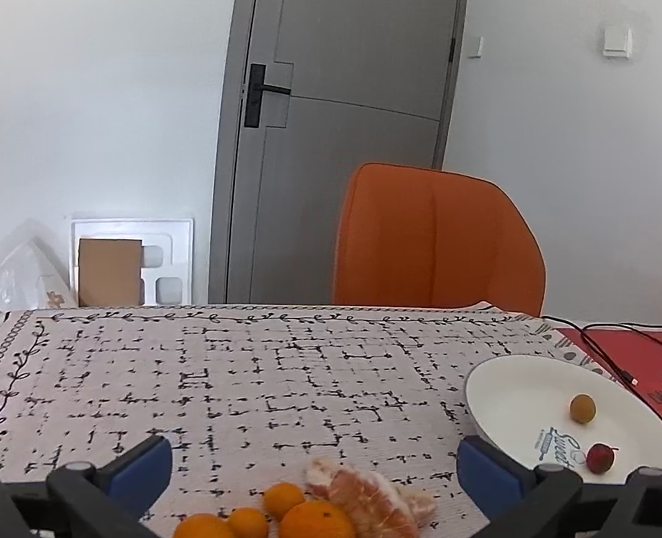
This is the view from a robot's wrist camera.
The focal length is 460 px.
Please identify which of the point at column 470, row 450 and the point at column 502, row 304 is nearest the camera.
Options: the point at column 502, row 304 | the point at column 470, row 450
the point at column 470, row 450
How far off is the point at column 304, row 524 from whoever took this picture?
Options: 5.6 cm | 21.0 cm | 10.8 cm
21.0 cm
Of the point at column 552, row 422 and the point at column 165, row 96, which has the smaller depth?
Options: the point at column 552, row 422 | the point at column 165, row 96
the point at column 552, row 422
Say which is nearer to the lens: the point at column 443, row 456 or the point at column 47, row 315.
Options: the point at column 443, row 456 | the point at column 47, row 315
the point at column 443, row 456
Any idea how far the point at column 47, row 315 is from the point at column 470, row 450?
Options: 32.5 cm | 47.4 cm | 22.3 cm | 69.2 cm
47.4 cm
